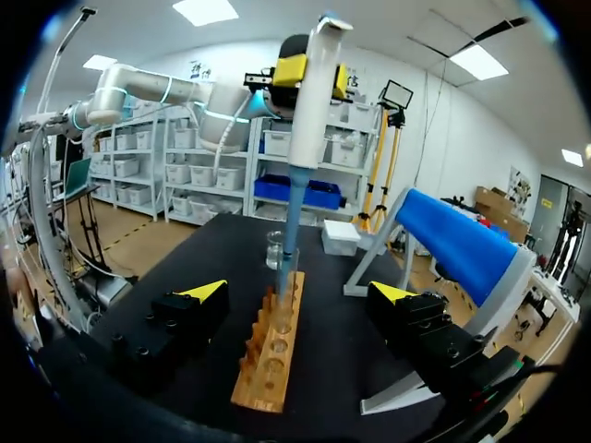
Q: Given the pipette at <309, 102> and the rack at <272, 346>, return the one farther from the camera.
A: rack
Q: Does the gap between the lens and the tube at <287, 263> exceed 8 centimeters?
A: Yes.
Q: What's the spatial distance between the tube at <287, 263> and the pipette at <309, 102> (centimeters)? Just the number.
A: 14.2
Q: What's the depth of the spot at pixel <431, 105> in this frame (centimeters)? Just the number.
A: 190.6
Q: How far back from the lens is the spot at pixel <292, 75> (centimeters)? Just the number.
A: 12.3
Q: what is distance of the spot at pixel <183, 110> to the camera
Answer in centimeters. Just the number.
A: 170.0
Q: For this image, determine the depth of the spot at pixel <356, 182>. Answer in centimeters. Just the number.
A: 234.8
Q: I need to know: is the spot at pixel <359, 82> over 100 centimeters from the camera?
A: Yes.
